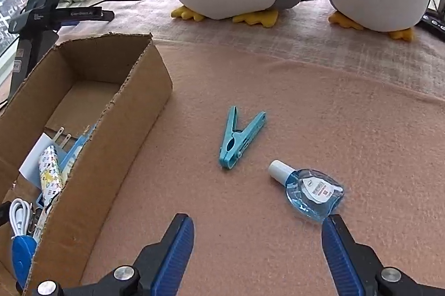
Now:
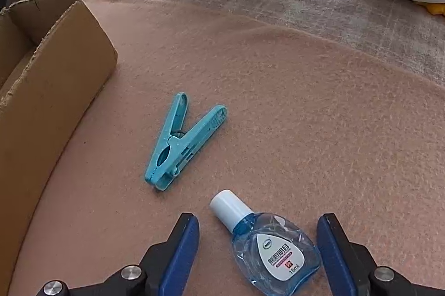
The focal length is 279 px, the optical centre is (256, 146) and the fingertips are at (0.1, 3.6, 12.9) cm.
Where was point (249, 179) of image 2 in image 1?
[288, 155]
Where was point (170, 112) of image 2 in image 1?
[229, 118]
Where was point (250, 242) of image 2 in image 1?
[299, 185]
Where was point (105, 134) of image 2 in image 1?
[175, 138]
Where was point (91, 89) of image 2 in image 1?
[156, 108]
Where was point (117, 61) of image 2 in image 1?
[172, 88]
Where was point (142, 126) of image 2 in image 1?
[205, 130]
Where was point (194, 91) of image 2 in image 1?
[240, 105]
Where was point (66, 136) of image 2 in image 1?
[141, 142]
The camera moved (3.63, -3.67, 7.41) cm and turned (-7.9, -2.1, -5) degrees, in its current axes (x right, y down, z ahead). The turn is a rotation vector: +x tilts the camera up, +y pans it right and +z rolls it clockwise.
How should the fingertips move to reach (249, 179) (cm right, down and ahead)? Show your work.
In image 1: (288, 155)
Lens distortion: small
Without the rotation = (288, 155) rotated by (7.9, 2.1, 5) degrees = (299, 120)
Shift in y = 120 - 179 = -59 px
Pixels from centre = 120 - 146 = -26 px
Depth = (focal length * move down - pixels from centre * move ahead) / shift = (279 * (-3.67) - (-26) * 7.41) / (-59) = (-1023.93 - (-192.66)) / (-59) = -831.27 / (-59) = 14.1 cm
Right of the camera = (x - centre x) * depth / focal length = (249 - 256) * 14.1 / 279 = -0.4 cm
Down from the camera = (y - centre y) * depth / focal length = (179 - 146) * 14.1 / 279 = 1.7 cm
From the fingertips = (right, down, depth) - fingertips = (-0.4, 1.7, 14.1) - (0.1, 3.6, 12.9) = (-0.5, -1.9, 1.2) cm
If I closed now, would that point be between the fingertips? no
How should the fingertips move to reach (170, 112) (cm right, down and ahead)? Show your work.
In image 1: (229, 118)
Lens distortion: small
Without the rotation = (229, 118) rotated by (7.9, 2.1, 5) degrees = (243, 77)
Shift in x = 243 - 170 = 73 px
Pixels from centre = 243 - 256 = -13 px
Depth = (focal length * move right - pixels from centre * move ahead) / shift = (279 * 3.63 - (-13) * 7.41) / 73 = (1012.77 - (-96.33)) / 73 = 1109.1 / 73 = 15.2 cm
Right of the camera ≈ -4.9 cm
Down from the camera ≈ -1.9 cm
From the fingertips = (right, down, depth) - fingertips = (-4.9, -1.9, 15.2) - (0.1, 3.6, 12.9) = (-5.0, -5.5, 2.3) cm
If I closed now, would that point be between the fingertips? no
